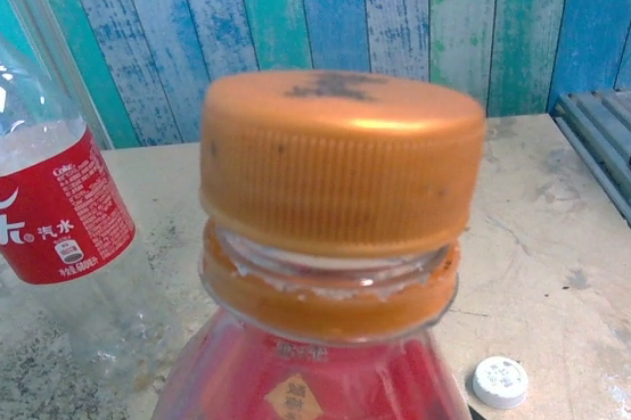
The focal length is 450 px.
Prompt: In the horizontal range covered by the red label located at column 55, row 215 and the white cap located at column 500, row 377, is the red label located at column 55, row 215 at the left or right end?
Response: left

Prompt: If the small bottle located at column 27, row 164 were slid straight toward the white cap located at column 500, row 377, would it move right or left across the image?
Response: right

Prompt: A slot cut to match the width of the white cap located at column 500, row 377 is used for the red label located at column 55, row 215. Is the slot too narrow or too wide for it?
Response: too narrow

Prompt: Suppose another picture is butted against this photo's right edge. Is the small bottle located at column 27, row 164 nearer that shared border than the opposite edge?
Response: no

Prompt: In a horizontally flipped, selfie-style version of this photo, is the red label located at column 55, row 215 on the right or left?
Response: right

